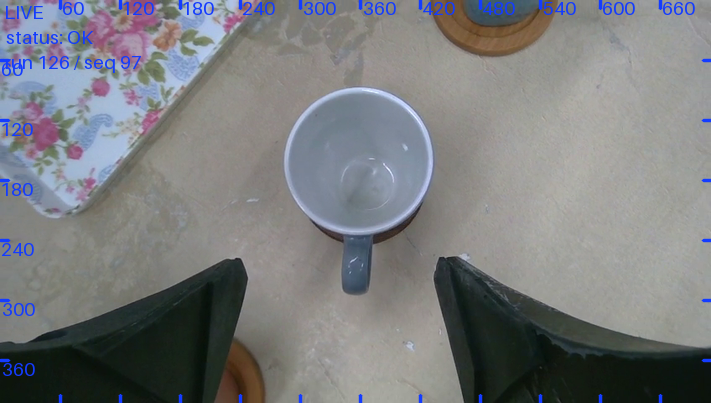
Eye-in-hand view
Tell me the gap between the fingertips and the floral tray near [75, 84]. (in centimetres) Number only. 28.2
